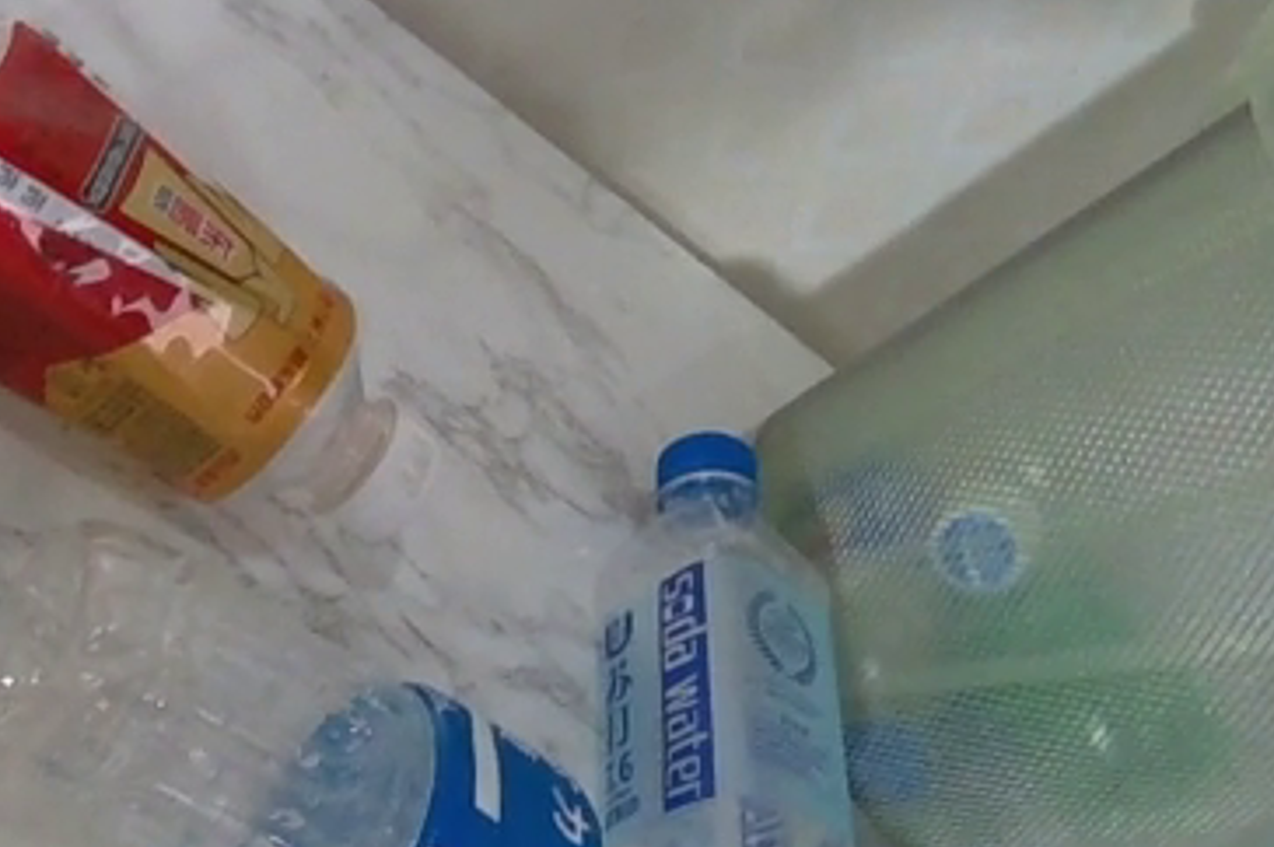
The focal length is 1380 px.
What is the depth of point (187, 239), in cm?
27.1
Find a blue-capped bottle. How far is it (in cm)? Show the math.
Pixel: (719, 691)
Opposite edges: (604, 711), (834, 684)
Span in pixels = √((834 − 604)² + (711 − 684)²) = 232 px
Physical span ≈ 6.4 cm
Distance = focal length × physical span / span in pixels = 1380 × 6.4 / 232 = 38.1 cm
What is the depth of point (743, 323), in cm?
59.0
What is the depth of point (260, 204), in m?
0.387
